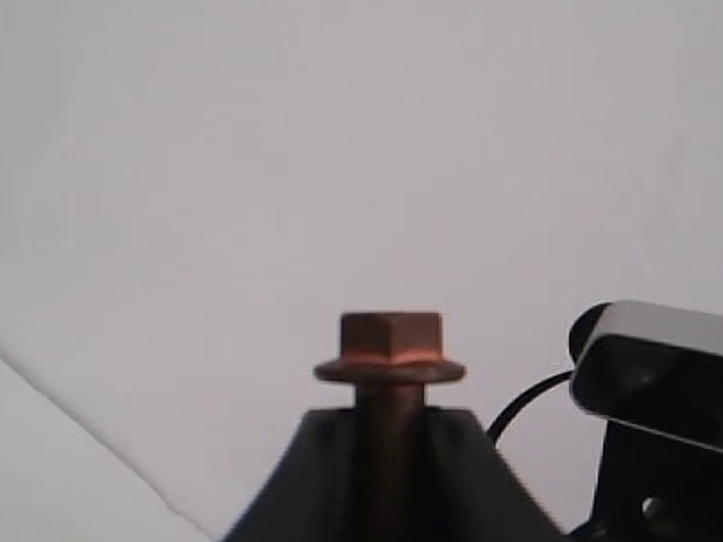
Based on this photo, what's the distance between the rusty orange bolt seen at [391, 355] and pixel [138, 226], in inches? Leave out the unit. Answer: 24.6
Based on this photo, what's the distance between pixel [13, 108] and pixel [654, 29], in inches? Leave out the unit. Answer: 19.4
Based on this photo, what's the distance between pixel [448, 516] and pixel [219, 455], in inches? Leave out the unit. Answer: 26.2
